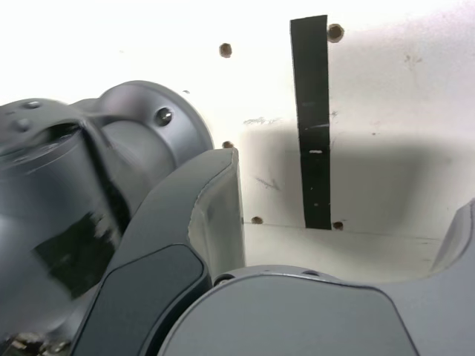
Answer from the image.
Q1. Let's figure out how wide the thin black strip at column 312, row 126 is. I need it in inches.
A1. I'd estimate 0.8in.

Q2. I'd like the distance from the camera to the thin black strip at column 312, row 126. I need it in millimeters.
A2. 186mm from the camera.

